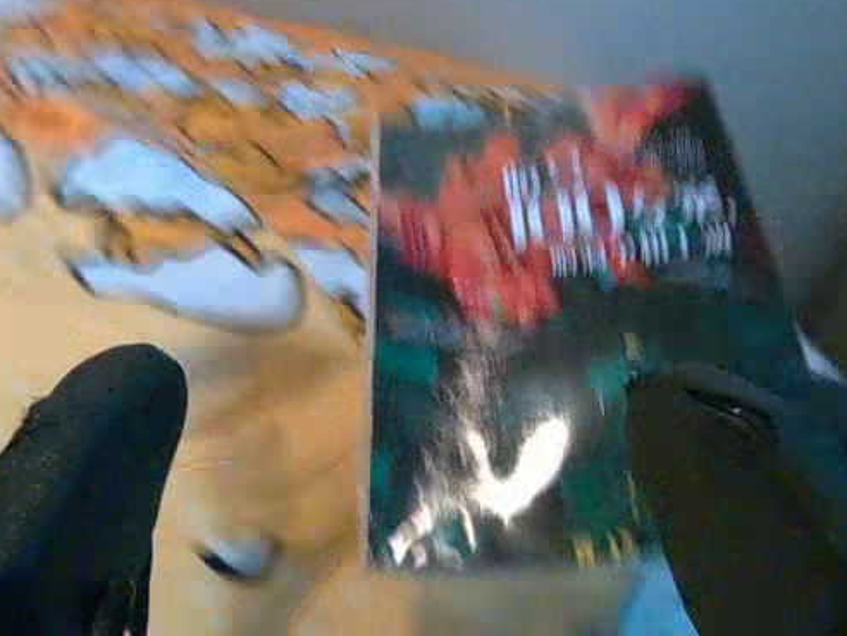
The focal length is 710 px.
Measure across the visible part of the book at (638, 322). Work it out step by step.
True size ≈ 13.0 cm
Edges: (372, 329), (789, 319)
Size in the image = sqrt((789 - 372)^2 + (329 - 319)^2) = 417 px
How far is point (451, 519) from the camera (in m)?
0.202
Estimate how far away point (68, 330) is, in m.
0.348
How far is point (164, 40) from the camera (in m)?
0.963
